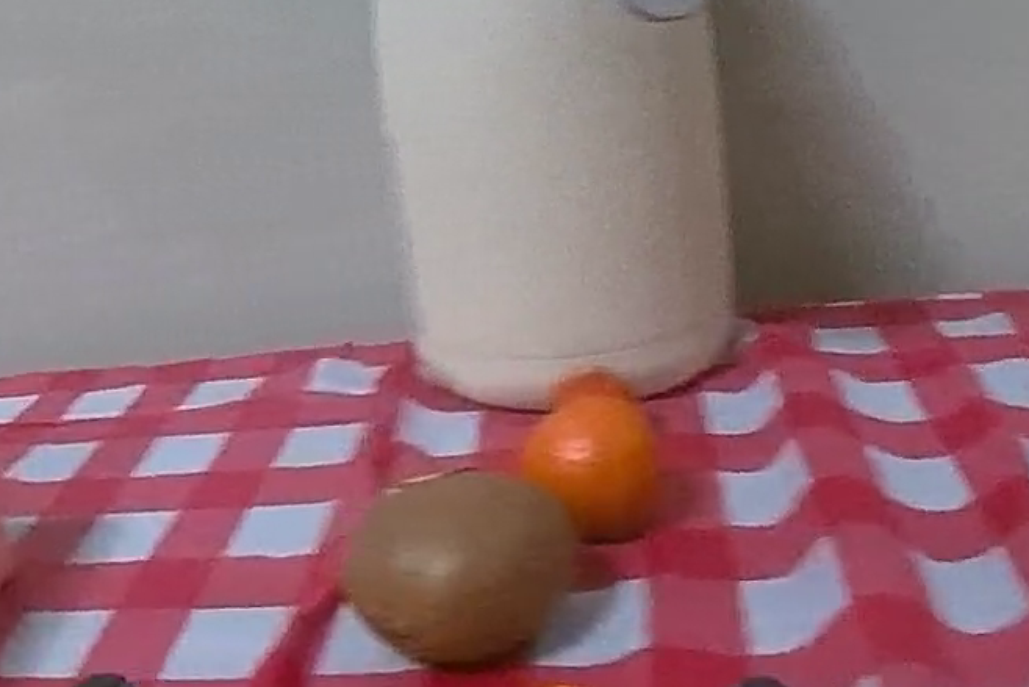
**If you crop this photo from the bottom edge upward, is the white thermos jug the last of the two to be cut away, compared with the kiwi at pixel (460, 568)? Answer in JSON.**
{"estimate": "yes"}

**Pushing a blind up over this picture from the bottom, which disappears first: the white thermos jug or the kiwi? Answer in JSON.**
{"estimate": "the kiwi"}

